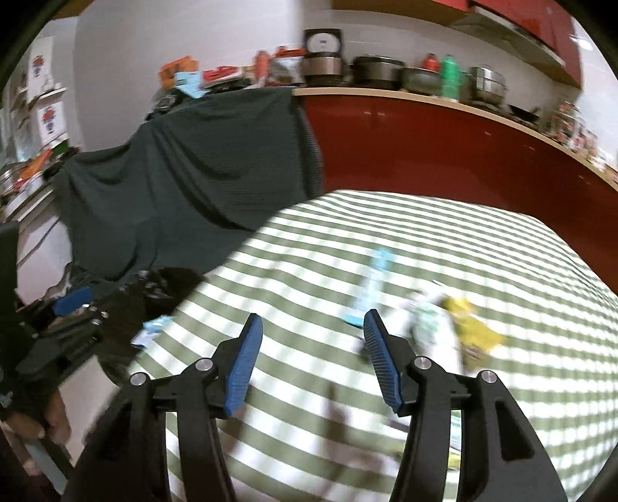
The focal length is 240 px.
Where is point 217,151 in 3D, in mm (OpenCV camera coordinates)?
(-522, -597, 1140)

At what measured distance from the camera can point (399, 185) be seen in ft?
4.041

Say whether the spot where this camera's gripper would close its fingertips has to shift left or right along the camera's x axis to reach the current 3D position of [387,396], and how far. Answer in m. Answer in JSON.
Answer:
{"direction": "right", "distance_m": 0.026}

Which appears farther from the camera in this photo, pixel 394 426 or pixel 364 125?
pixel 364 125

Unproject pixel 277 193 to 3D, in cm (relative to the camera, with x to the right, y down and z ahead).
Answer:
(-19.1, -36.7, 127.7)

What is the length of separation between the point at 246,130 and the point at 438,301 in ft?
4.027

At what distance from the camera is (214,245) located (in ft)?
4.200

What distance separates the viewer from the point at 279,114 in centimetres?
103.3

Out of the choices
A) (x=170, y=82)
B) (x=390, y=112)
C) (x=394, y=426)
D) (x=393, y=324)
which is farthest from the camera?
(x=170, y=82)

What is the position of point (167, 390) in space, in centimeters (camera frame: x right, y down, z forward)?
(-5.2, 4.7, 6.3)

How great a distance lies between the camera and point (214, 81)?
1063mm

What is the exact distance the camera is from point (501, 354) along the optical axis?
6.03 inches

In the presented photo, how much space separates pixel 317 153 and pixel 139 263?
3.987 ft

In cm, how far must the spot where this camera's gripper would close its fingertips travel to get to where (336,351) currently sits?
6.3

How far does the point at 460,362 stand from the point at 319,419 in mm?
123

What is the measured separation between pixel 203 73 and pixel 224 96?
1.279ft

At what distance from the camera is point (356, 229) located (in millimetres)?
304

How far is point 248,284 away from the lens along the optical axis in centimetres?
23.4

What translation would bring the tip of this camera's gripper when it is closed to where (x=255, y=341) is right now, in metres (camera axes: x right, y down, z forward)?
(-0.028, 0.002, -0.023)

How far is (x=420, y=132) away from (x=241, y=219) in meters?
1.114

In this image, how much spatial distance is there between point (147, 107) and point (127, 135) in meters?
0.376

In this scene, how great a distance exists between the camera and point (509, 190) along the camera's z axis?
3.606 ft

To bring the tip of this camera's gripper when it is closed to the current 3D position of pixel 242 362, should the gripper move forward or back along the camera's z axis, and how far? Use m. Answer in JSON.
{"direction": "back", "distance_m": 0.046}

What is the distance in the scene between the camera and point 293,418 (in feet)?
0.450

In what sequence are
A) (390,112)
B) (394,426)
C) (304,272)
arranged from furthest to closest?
(390,112)
(304,272)
(394,426)

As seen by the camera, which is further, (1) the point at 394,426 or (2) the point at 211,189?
(2) the point at 211,189
